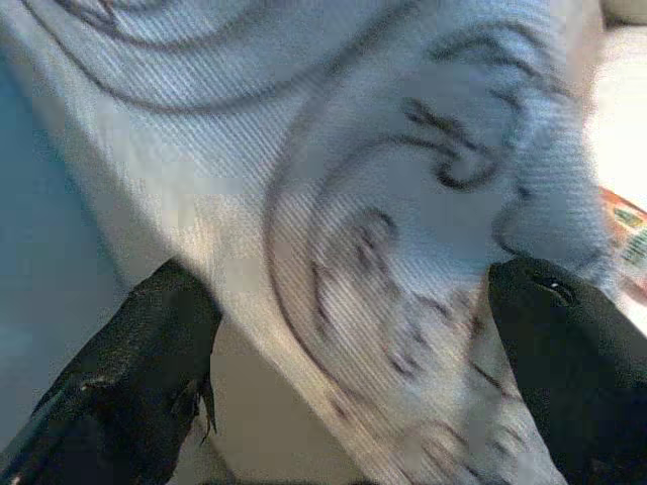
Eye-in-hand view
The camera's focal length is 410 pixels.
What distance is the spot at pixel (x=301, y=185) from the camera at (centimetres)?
Approximately 8.4 cm.
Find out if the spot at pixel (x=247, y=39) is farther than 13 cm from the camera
no
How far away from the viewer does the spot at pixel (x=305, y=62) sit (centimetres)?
Looks like 7.5 cm.
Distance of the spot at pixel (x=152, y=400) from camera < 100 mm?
yes
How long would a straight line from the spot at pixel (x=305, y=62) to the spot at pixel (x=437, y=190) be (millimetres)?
38 mm
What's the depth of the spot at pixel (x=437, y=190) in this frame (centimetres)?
Depth: 9.0 cm.
